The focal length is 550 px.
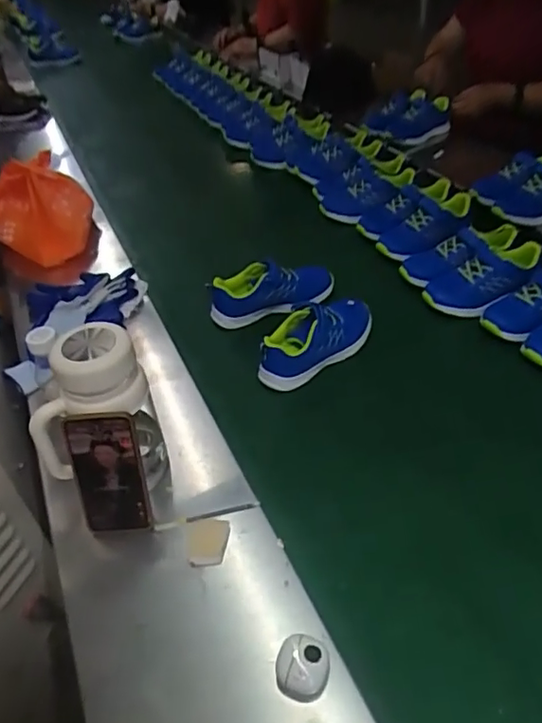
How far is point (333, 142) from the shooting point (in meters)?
1.33

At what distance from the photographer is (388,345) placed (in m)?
0.91

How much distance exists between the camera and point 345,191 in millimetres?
1227

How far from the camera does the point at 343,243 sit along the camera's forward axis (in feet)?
3.81

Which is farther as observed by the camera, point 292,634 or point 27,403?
point 27,403

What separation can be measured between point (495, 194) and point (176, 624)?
3.381ft

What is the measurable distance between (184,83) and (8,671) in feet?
6.47

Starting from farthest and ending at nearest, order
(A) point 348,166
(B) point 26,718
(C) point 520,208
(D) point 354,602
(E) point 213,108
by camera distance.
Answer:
(E) point 213,108, (A) point 348,166, (C) point 520,208, (B) point 26,718, (D) point 354,602

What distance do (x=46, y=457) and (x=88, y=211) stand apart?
31.49 inches

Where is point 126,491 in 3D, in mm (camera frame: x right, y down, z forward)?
(-167, 151, 634)

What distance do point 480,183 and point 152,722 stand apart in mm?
1102

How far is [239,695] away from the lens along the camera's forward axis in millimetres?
516

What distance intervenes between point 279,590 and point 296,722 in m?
0.12

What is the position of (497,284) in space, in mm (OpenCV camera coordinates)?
(387, -132, 935)

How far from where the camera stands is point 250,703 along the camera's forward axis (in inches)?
20.14

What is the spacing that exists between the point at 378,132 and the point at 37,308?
0.91 meters

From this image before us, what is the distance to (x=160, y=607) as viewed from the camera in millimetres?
588

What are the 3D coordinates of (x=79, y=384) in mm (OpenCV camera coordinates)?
(-206, 25, 587)

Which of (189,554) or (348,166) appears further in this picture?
(348,166)

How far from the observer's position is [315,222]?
50.77 inches

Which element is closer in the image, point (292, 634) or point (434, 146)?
point (292, 634)

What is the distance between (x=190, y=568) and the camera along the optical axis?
618mm

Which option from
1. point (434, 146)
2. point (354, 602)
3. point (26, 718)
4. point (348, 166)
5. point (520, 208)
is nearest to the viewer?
point (354, 602)
